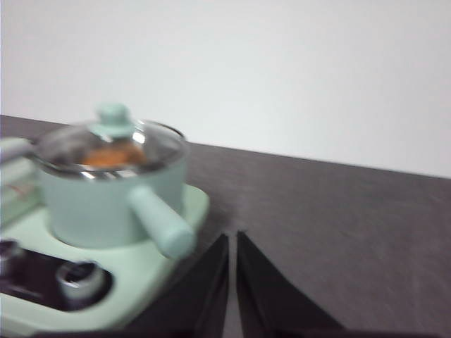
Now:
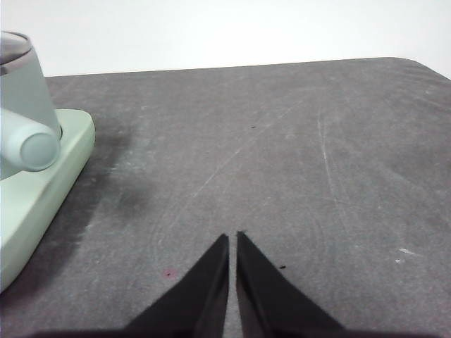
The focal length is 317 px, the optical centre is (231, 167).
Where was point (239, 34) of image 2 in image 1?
[347, 136]
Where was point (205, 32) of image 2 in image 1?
[314, 128]
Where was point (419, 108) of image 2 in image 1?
out of view
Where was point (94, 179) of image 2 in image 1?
[195, 252]
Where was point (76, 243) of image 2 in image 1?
hidden
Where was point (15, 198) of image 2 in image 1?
[143, 266]
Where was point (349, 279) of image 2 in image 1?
out of view
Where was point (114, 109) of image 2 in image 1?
[221, 184]
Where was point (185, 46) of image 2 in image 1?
[293, 137]
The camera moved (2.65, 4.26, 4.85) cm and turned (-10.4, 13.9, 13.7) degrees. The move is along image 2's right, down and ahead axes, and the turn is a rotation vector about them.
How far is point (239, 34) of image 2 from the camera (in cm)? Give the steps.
Match in image 1: (347, 136)
Lens distortion: small
Without the rotation = (347, 136) rotated by (10.4, -13.9, -13.7) degrees = (252, 62)
Disparity in y = 62 - 34 = 28 px
Pixels from centre = 62 - 167 = -105 px
Depth = (focal length * move down - pixels from centre * move ahead) / disparity = (317 * 4.26 - (-105) * 4.85) / 28 = (1350.42 - (-509.25)) / 28 = 1859.67 / 28 = 66.4 cm
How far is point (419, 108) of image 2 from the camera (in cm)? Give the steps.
Match in image 1: out of view, so can't triangulate
Depth by eye ≈ 48.7 cm
